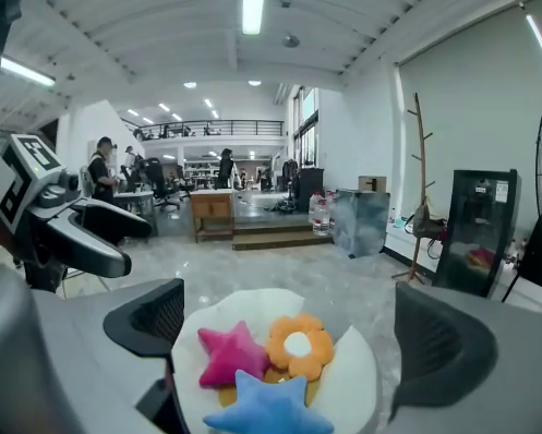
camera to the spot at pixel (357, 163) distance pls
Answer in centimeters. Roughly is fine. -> 240 centimeters.
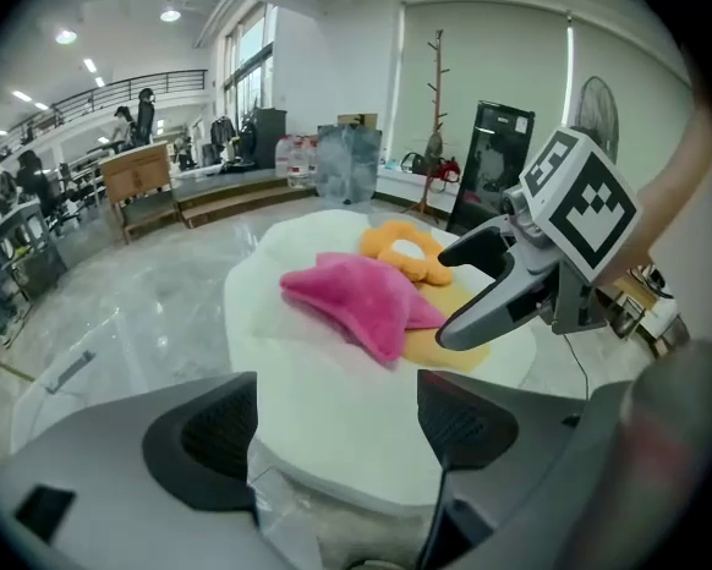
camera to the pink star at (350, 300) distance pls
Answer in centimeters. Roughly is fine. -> 34 centimeters.
